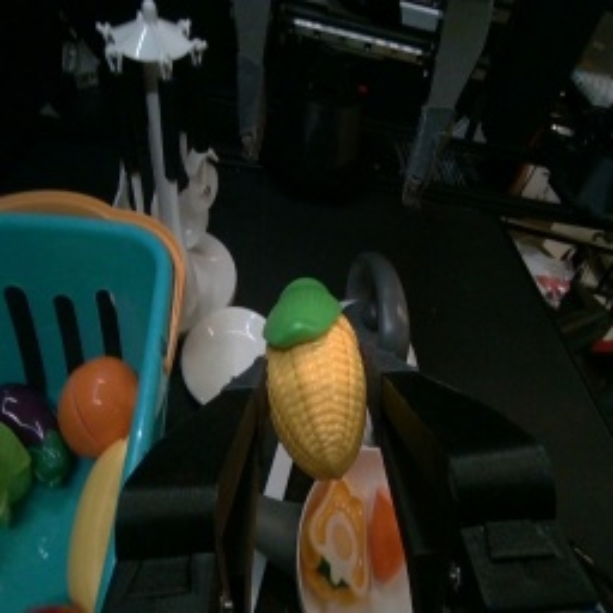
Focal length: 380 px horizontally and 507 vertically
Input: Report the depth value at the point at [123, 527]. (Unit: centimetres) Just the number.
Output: 7
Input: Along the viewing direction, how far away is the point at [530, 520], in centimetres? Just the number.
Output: 7
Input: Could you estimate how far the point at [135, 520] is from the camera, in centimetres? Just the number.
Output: 7
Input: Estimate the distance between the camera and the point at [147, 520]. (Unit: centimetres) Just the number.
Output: 7
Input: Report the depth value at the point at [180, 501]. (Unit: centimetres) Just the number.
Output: 7
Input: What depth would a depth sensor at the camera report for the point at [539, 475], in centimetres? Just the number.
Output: 7
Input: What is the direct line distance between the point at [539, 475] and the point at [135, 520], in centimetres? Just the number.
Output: 8
